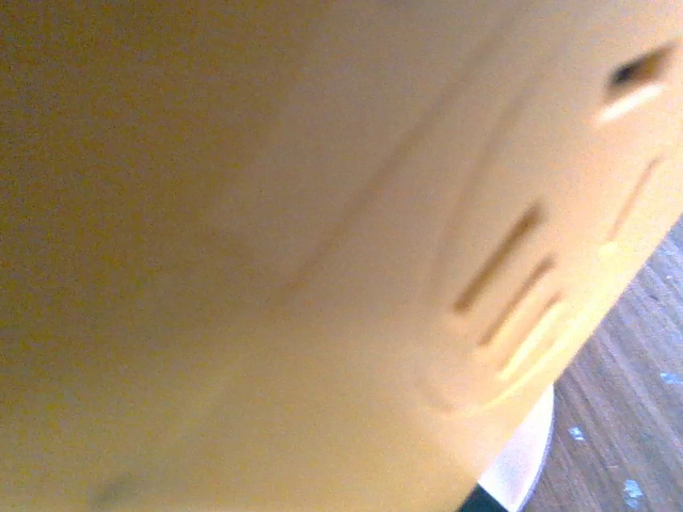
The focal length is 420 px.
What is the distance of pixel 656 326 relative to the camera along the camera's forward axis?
0.107 meters

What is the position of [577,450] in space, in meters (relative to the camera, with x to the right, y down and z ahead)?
(0.059, 0.048, 0.103)

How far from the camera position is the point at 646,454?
9.8 cm

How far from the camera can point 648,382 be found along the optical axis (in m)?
0.103

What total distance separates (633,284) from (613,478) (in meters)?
0.050

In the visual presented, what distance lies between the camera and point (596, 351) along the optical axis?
0.111 metres

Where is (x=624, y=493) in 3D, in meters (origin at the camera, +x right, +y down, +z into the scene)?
(0.066, 0.055, 0.096)

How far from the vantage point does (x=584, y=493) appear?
9.9 cm

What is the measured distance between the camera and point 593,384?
108 mm

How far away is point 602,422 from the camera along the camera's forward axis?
0.103 meters

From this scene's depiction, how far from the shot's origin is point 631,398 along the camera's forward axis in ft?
0.338

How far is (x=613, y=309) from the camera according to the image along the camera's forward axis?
4.45 inches

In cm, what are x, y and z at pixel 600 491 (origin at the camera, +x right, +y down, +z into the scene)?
(6.1, 5.6, 9.8)
